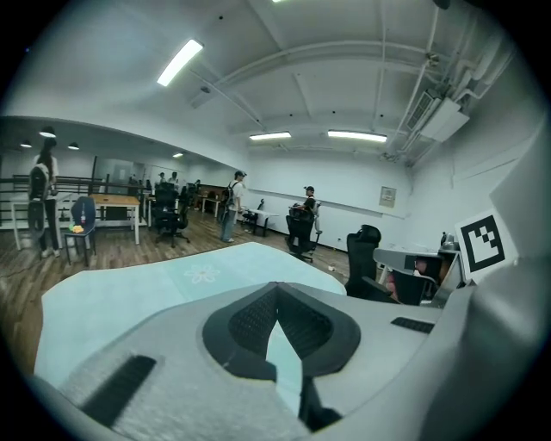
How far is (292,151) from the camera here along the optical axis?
4.324m

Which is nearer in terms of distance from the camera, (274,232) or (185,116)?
(185,116)

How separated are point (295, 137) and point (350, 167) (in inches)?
76.63

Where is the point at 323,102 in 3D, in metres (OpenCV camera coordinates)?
(1.011, -2.477, 2.138)

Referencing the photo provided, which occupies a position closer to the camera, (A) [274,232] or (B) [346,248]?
(B) [346,248]

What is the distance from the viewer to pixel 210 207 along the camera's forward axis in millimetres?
6067

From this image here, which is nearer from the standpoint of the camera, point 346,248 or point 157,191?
point 157,191

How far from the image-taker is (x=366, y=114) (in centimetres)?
201.6

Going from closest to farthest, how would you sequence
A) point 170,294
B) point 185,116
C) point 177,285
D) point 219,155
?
point 170,294, point 177,285, point 185,116, point 219,155

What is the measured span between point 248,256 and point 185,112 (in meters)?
4.167

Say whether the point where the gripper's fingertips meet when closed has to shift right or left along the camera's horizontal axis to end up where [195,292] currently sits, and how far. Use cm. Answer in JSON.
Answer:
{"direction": "left", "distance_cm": 30.7}

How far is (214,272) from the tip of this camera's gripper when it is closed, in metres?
0.570

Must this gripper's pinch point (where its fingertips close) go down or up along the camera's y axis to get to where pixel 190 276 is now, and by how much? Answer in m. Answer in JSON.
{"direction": "down", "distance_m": 0.194}

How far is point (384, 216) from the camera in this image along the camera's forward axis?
317.1 centimetres

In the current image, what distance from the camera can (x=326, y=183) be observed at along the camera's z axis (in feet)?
12.790

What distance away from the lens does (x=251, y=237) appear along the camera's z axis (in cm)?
380.9

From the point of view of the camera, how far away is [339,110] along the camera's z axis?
221.9cm

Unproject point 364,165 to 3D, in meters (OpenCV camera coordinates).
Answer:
(2.651, -1.597, 3.299)

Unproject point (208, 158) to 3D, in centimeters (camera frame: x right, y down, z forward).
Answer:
(-219.7, -198.5, 379.6)

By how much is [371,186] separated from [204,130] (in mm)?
5204

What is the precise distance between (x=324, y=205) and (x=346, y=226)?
0.974 m

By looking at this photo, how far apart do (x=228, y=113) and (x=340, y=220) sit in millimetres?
4648

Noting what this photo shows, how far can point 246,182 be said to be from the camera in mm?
5328

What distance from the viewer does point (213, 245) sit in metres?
2.627

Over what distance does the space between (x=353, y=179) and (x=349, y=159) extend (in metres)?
0.631

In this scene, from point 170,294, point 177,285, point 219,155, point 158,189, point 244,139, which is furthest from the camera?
point 244,139

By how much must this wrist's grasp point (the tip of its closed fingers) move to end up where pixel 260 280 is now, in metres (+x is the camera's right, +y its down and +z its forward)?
(-0.081, 0.238, 0.475)
